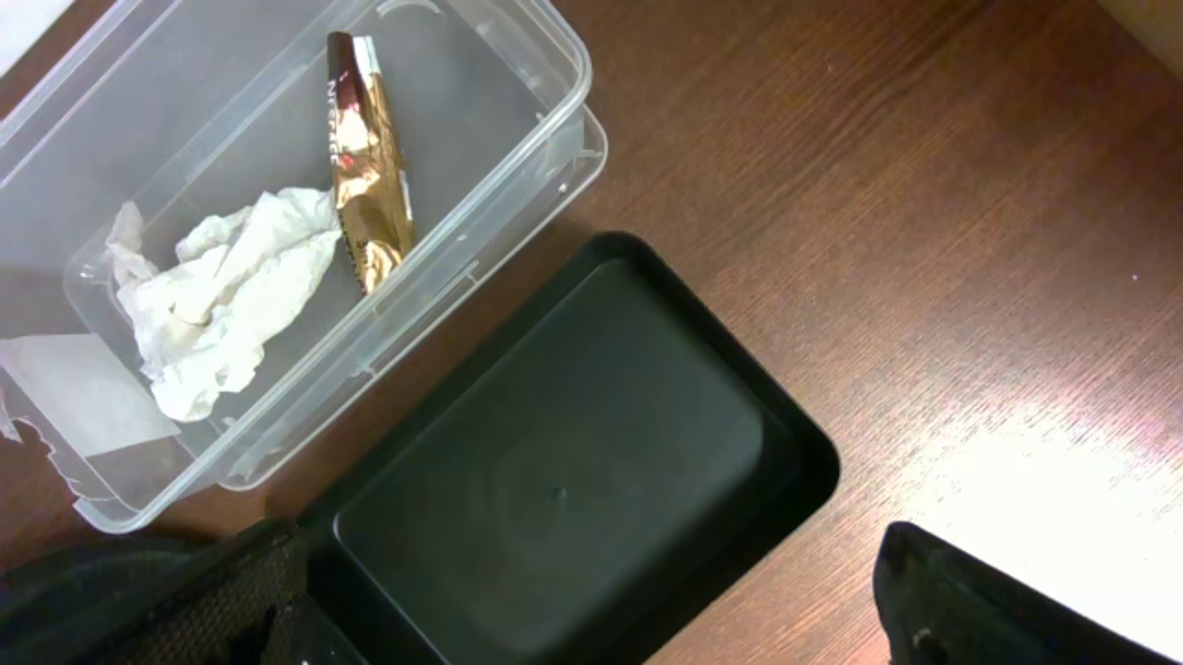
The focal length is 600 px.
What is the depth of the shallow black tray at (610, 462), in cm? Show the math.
Real span ≈ 20.2 cm
Edge pixels: (444, 383), (674, 630)
Apparent span = √((674 - 444)² + (630 - 383)²) = 338 px
Depth = focal length × real span / apparent span = 600 × 20.2 / 338 = 35.9 cm
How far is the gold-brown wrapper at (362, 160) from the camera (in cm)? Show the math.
Real span ≈ 3.8 cm
Edge pixels: (334, 165), (400, 154)
Apparent span = √((400 - 334)² + (165 - 154)²) = 67 px
Depth = focal length × real span / apparent span = 600 × 3.8 / 67 = 34.0 cm
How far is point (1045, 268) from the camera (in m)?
0.343
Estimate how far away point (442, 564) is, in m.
0.367
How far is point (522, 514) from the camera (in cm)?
36.4
